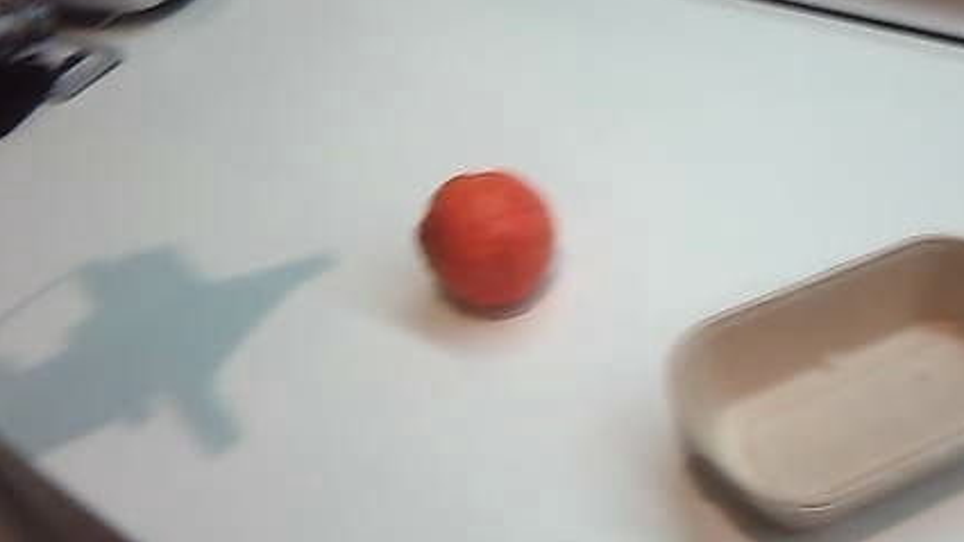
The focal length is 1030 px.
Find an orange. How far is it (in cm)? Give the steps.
Location: (488, 236)
Endpoints: (420, 244), (556, 244)
Size in the image = 556 − 420 = 136 px
Real size ≈ 7.4 cm
Distance = focal length × real size / size in the image = 1030 × 7.4 / 136 = 56.0 cm
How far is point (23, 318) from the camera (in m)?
0.62
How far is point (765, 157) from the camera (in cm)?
65.7
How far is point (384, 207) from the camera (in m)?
0.66
